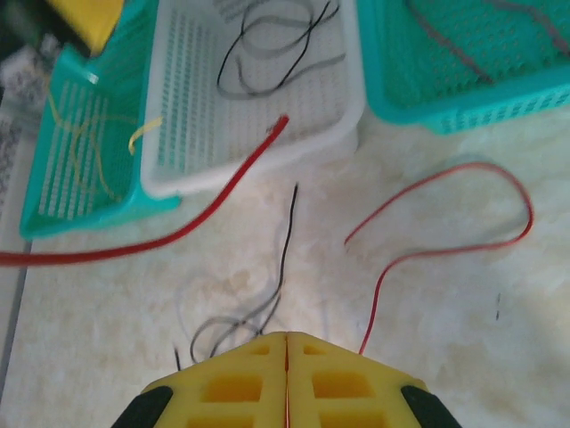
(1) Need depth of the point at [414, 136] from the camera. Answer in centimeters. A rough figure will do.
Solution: Approximately 36 centimeters.
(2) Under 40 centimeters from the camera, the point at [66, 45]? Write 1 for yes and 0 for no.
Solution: 1
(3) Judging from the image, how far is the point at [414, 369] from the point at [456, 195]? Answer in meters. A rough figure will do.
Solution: Just about 0.16 meters.
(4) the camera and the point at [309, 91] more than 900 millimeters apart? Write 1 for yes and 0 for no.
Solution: 0
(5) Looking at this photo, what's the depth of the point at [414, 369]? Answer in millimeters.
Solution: It's about 305 millimeters away.
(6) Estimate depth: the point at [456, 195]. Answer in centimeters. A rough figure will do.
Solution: I'd say 33 centimeters.
